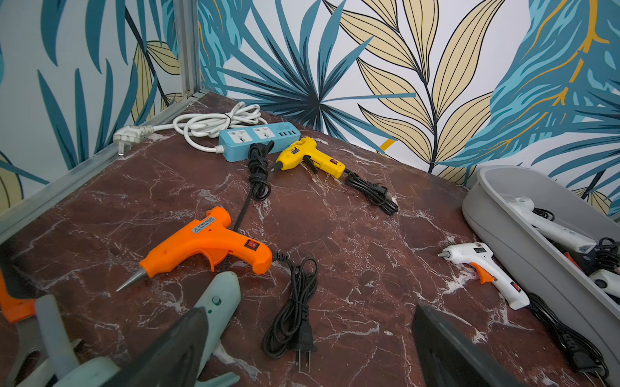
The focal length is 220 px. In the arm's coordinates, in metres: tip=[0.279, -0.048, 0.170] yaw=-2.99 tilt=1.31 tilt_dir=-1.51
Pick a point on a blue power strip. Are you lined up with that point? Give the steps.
Blue power strip: at (258, 137)
Spot straight below the gripper: (250, 382)
Offset right in the picture ≈ -0.057 m (measured parallel to the ground, though from here the point appears right of the landing spot)
Offset up in the picture ≈ 0.325 m
Picture right, in the arm's axes = (cos(yaw), sin(yaw)) = (cos(-2.99), sin(-2.99)) = (-0.989, -0.151)
Picture up, in the arm's axes = (-sin(yaw), cos(yaw)) = (0.151, -0.989)
Move = offset right · picture right + offset up · picture up = -0.057 · (-0.989, -0.151) + 0.325 · (0.151, -0.989) = (0.105, -0.313) m
New position = tip + move = (0.279, -0.048) + (0.105, -0.313) = (0.384, -0.361) m
Length of the move = √(0.105² + (-0.313)²) = 0.330 m
Lined up (within 0.02 m)? 0.330 ≥ 0.02, so no
